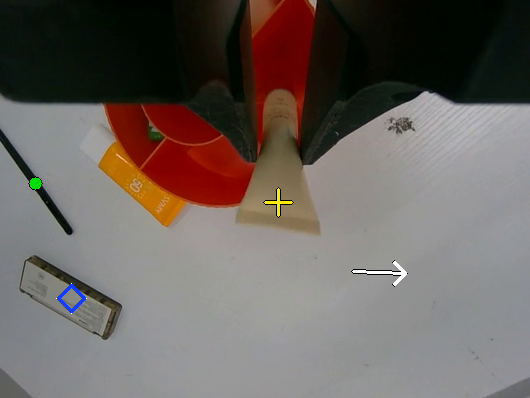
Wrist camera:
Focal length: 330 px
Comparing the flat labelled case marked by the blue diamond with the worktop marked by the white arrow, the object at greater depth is the flat labelled case.
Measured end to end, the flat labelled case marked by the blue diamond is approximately 0.131 metres.
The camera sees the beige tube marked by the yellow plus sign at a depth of 0.121 metres.
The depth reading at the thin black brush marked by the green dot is 0.353 metres.
